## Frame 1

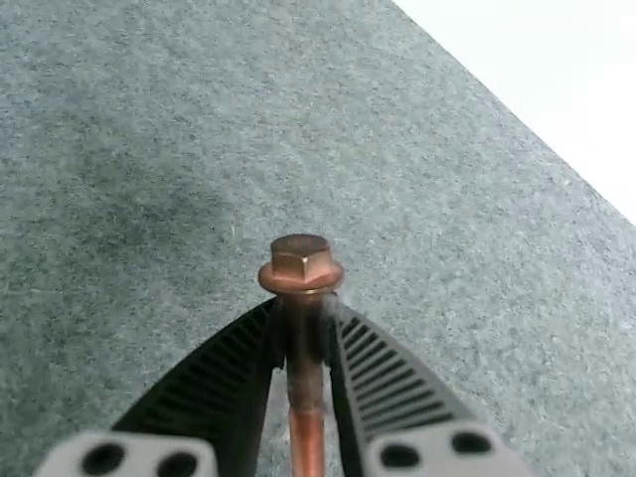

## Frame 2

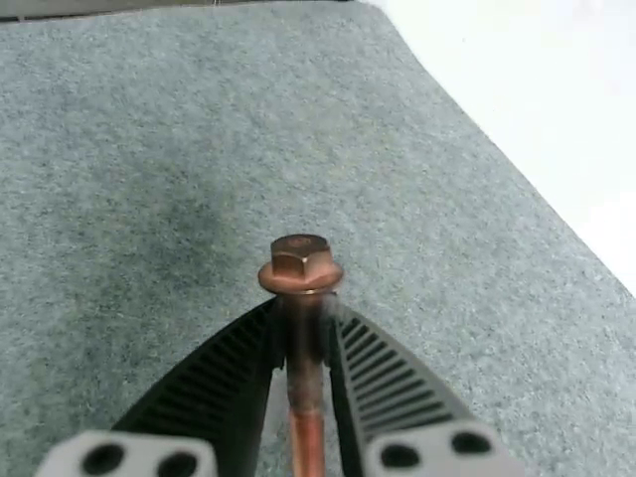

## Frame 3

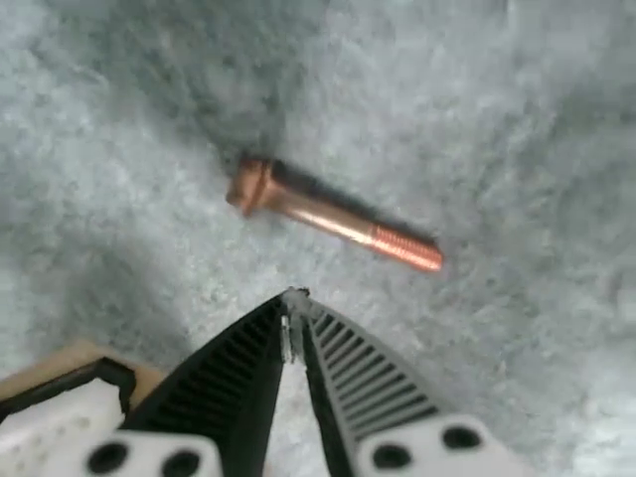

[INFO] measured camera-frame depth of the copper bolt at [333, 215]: 13.8 centimeters
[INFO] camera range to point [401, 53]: 12.7 centimeters
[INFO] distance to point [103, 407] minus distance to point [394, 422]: 7.6 centimeters
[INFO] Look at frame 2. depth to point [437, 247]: 38.9 centimeters
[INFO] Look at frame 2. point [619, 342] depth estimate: 40.1 centimeters
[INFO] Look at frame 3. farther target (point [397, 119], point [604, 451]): Point [604, 451]
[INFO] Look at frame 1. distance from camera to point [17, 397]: 21.0 centimeters
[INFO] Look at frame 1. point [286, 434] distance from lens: 23.8 centimeters
